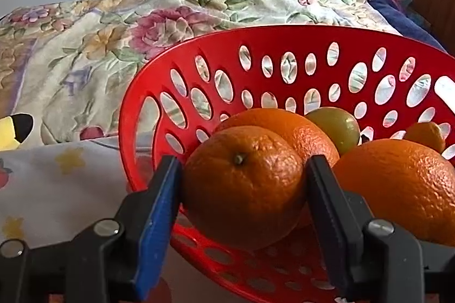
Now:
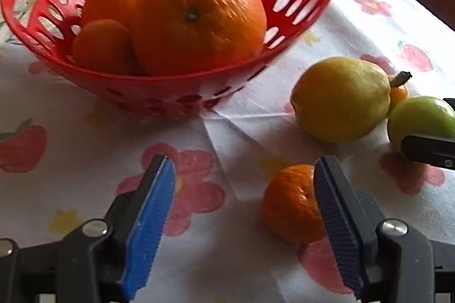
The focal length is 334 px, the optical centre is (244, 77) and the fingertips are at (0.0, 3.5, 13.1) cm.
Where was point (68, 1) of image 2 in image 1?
[187, 125]
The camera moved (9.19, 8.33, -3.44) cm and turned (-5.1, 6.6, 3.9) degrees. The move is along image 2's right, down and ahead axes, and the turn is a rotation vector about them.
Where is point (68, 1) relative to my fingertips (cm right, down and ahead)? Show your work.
In image 1: (187, 125)
Lens distortion: too large to triangulate
Depth by eye ≈ 26.1 cm
Right of the camera ≈ -15.7 cm
Down from the camera ≈ -6.8 cm
Offset = (right, down, depth) - fingertips = (-15.7, -6.8, 26.1) - (0.0, 3.5, 13.1) = (-15.7, -10.3, 13.0) cm
Between the fingers? no
